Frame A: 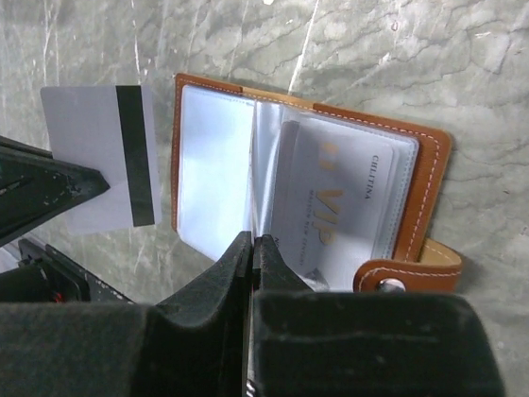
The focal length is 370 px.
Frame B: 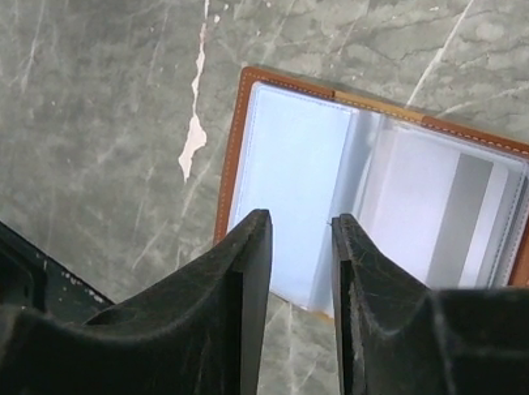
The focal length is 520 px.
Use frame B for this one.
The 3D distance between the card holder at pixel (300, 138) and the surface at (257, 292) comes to 4.1 in.
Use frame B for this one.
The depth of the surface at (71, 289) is 15.6 in.
